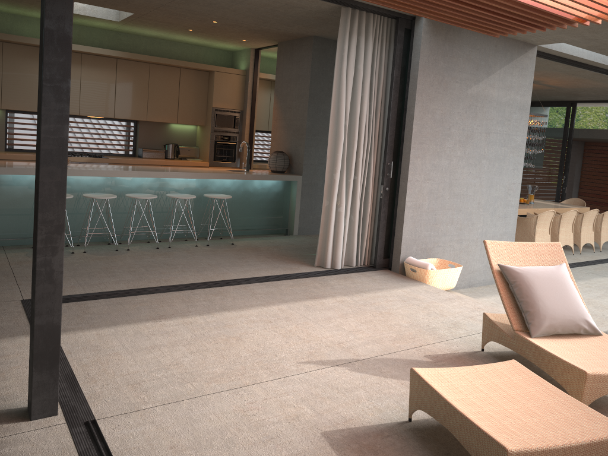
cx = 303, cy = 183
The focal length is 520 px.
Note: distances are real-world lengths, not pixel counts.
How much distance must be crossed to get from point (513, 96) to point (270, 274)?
401 cm

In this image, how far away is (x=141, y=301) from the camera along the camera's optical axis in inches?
175

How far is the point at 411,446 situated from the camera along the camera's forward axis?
2634mm

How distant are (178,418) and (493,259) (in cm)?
248

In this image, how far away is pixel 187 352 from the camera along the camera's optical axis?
352 centimetres

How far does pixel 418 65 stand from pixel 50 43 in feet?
14.2

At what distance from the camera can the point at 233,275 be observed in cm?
542

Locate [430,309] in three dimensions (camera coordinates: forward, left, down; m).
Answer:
(4.88, -1.17, 1.16)

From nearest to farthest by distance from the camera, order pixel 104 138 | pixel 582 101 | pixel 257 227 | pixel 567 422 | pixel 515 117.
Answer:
pixel 567 422, pixel 515 117, pixel 257 227, pixel 104 138, pixel 582 101

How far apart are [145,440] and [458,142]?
5.03m

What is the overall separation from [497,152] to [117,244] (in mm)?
4960

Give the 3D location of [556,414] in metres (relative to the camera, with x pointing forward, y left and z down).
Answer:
(2.51, -1.21, 1.11)

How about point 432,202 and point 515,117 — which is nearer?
point 432,202

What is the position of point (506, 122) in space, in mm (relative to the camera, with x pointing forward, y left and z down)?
(6906, -2669, -815)

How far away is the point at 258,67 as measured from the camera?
933cm

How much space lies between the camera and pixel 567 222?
31.0ft

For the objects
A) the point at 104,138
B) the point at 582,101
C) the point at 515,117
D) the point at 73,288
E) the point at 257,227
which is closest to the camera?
the point at 73,288

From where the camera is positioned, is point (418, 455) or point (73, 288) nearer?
point (418, 455)

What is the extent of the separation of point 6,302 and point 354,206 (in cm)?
360

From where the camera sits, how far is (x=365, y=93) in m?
5.98

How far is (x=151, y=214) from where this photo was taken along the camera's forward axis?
6.77 m

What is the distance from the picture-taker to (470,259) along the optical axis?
22.4ft
